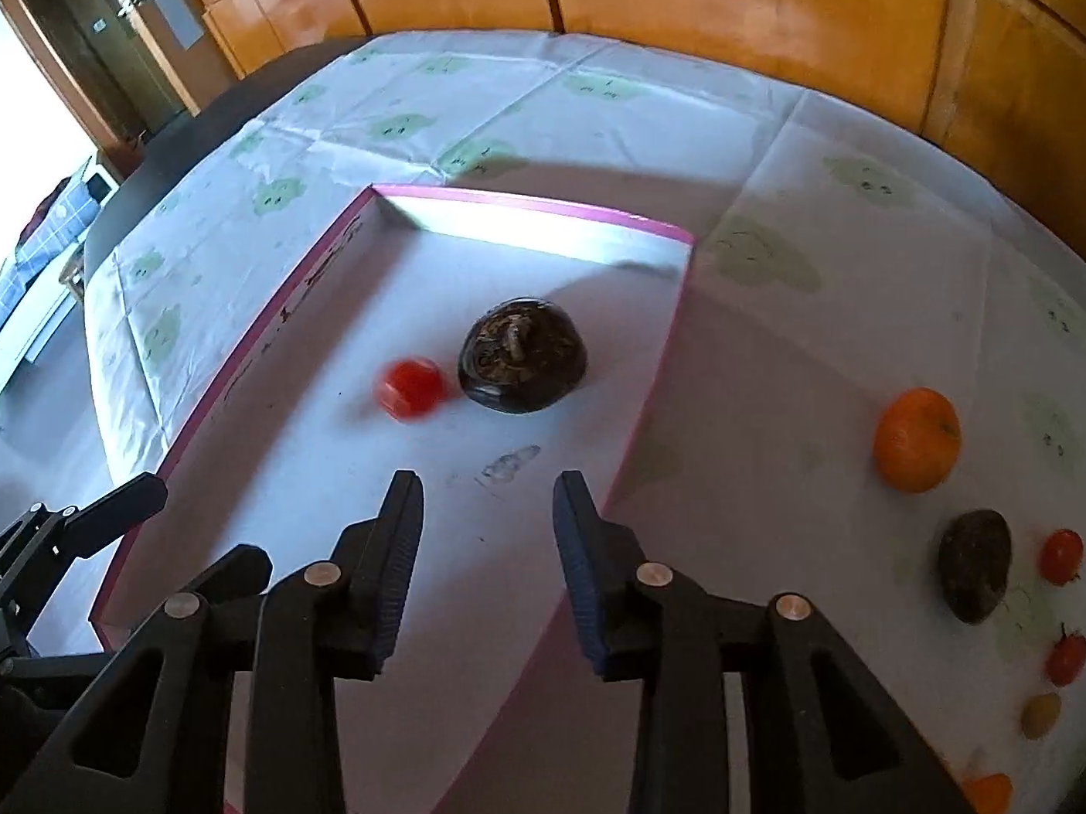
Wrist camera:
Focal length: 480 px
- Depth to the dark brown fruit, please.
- Close to 173mm.
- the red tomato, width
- My estimate is 29mm.
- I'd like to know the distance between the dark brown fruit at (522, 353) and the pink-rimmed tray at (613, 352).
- Approximately 44mm.
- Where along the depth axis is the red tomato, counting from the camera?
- About 191mm from the camera.
